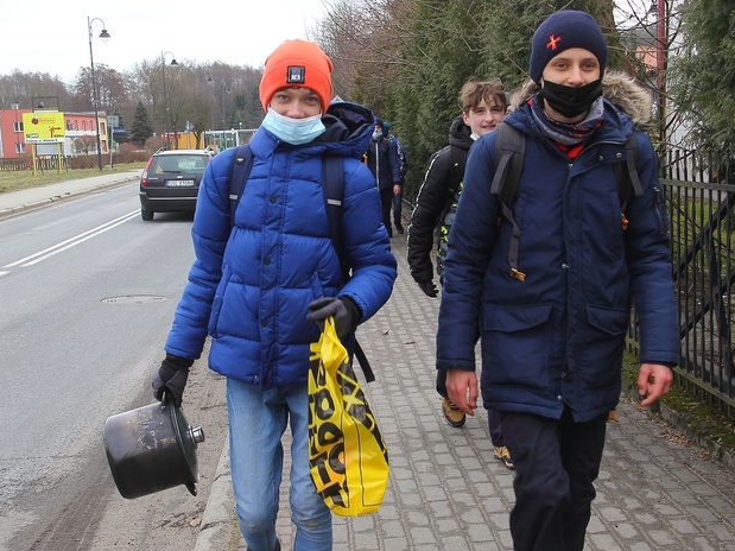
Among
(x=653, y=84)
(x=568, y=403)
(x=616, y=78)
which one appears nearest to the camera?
(x=568, y=403)

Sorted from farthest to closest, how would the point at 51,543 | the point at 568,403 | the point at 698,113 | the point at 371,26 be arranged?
the point at 371,26
the point at 698,113
the point at 51,543
the point at 568,403

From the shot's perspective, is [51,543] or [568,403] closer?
[568,403]

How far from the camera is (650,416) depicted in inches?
214

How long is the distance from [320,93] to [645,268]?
1.18 m

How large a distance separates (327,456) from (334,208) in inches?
31.3

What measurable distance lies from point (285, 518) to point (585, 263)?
6.86 feet

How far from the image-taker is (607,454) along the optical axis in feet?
15.6

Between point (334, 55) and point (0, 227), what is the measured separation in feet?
36.1

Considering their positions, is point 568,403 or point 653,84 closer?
point 568,403

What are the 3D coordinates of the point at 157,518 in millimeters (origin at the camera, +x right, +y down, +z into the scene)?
(-1057, 1222, 4533)

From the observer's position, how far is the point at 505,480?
4.43m

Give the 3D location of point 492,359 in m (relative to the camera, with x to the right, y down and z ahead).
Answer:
(0.38, 0.26, 2.75)

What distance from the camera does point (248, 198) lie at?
2930mm

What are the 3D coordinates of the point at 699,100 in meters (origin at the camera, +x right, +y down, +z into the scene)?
(1.83, -0.97, 4.95)

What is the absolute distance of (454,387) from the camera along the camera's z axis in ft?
9.12

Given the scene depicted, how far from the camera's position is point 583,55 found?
8.77 feet

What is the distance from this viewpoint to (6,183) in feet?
134

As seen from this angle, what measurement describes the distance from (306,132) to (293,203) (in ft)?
0.77

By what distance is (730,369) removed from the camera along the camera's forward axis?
183 inches

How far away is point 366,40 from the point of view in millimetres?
18535

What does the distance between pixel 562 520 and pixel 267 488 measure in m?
0.96

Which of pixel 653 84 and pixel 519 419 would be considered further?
pixel 653 84
